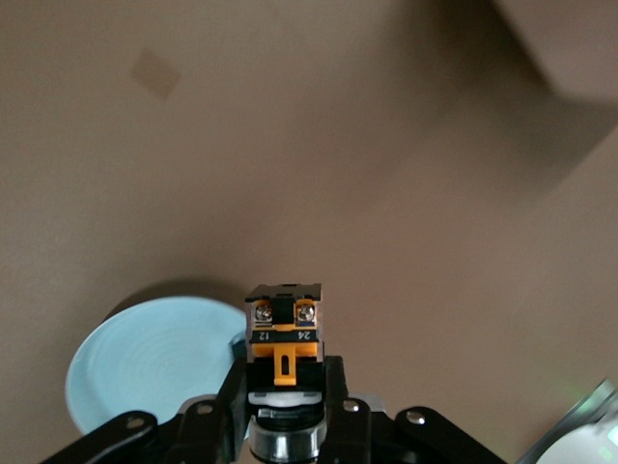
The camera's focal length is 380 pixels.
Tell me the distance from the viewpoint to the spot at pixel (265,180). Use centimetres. Its depth is about 31.8 cm.
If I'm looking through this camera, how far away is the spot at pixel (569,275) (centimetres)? Around 42.9 cm.
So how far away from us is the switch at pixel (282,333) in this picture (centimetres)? I'd say 14.2 cm.
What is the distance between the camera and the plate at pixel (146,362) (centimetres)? About 34.4 cm from the camera.
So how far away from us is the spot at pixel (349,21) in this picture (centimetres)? I'd estimate 29.4 cm.
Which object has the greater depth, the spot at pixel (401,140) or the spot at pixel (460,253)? The spot at pixel (460,253), it's more distant.
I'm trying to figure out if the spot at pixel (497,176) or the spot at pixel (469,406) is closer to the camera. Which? Should be the spot at pixel (497,176).
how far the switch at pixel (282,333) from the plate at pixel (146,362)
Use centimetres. Best guess: 25.9 cm.
